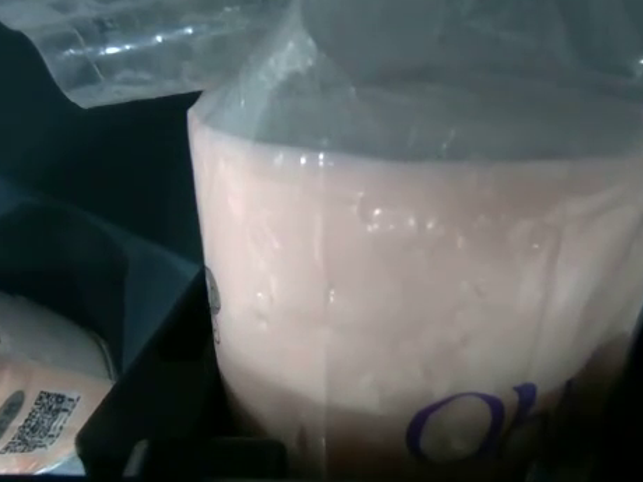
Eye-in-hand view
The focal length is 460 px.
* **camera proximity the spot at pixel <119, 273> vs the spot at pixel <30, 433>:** the spot at pixel <30, 433>
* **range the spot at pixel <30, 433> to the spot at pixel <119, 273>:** 12.1 cm
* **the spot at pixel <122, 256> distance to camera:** 31.3 cm
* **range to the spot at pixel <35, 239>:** 32.0 cm
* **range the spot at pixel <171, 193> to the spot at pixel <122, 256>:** 5.3 cm
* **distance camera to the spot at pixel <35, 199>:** 33.3 cm
